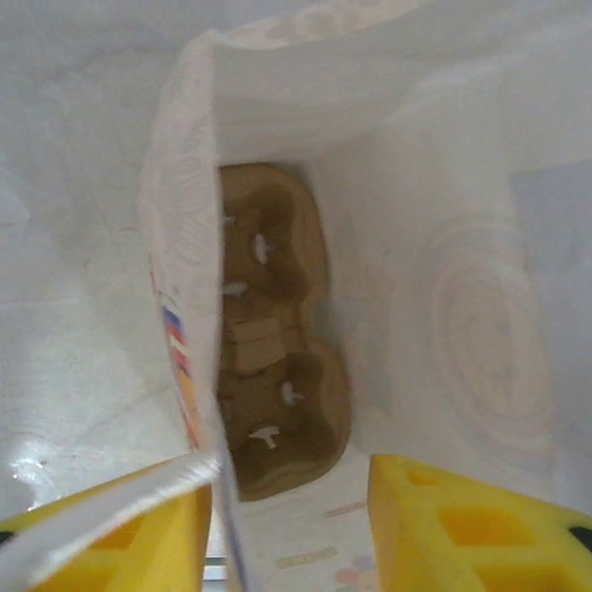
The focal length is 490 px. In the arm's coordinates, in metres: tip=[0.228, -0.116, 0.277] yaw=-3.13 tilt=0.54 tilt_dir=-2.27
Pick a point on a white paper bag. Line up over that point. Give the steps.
White paper bag: pixel (487, 148)
Spot straight below the gripper: (150, 331)
Offset right in the image: about 0.083 m
Offset up in the image: about 0.079 m
Image right, in the arm's axes = (cos(yaw), sin(yaw)) = (cos(-3.13), sin(-3.13)) = (-1.000, -0.012)
Image up, in the arm's axes = (-sin(yaw), cos(yaw)) = (0.012, -1.000)
Move = offset right * image right + offset up * image up = 0.083 * (-1.000, -0.012) + 0.079 * (0.012, -1.000) = (-0.082, -0.080) m
Target = tip + move = (0.228, -0.116) + (-0.082, -0.080) = (0.146, -0.196) m
Distance to move = sqrt((-0.082)^2 + (-0.080)^2) = 0.115 m
Lined up to begin with (within 0.02 m)? 0.115 >= 0.02, so no
